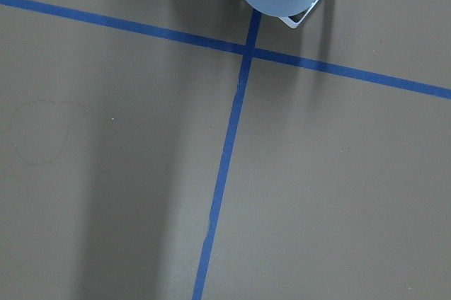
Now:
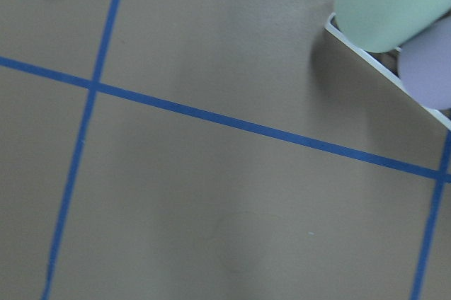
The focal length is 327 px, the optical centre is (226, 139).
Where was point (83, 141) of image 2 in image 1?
out of view
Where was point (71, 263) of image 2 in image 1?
out of view
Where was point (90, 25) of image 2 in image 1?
out of view
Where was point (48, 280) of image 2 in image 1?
out of view
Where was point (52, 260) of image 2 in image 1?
out of view
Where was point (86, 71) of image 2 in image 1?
out of view
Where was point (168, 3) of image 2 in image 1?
out of view
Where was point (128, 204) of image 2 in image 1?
out of view
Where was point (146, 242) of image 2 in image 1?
out of view
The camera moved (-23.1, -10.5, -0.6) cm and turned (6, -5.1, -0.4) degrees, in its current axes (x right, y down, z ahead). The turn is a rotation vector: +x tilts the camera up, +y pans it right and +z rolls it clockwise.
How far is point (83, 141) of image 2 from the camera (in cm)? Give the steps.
In image 1: out of view, so can't triangulate
Depth by eye ≈ 38.7 cm
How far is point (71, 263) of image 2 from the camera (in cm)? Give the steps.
In image 1: out of view, so can't triangulate
Depth by eye ≈ 38.2 cm
